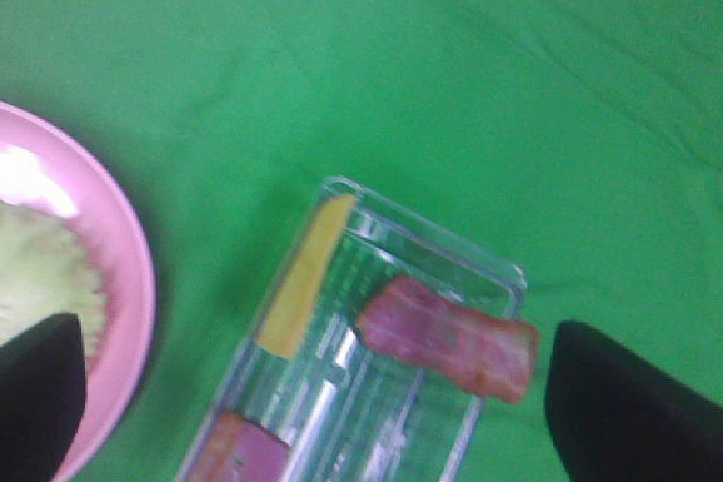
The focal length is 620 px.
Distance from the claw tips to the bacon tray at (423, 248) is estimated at 25.3 cm.
